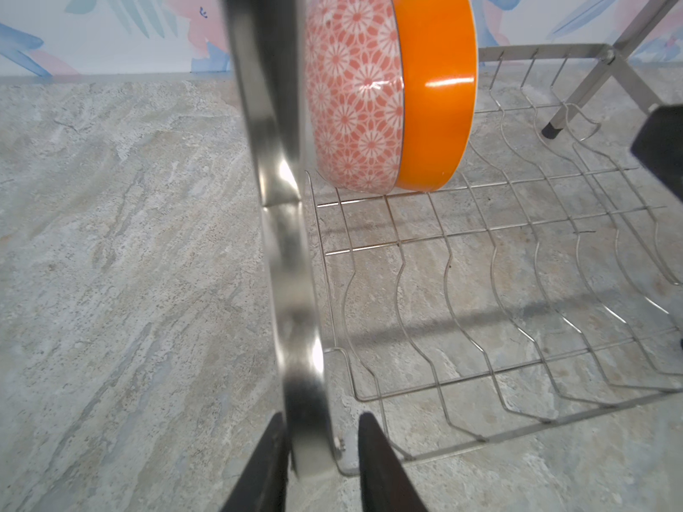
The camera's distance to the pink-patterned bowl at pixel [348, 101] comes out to one hundred forty-three millimetres.
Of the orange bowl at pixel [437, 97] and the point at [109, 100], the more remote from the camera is the point at [109, 100].
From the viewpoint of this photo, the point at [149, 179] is two hundred fifty-eight millimetres away.
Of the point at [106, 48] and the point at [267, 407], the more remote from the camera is the point at [106, 48].
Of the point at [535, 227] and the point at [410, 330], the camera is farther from the point at [535, 227].
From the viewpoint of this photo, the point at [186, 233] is two hundred thirty-nine millimetres away.
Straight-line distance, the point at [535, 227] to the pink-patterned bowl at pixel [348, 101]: two hundred thirty-four millimetres.
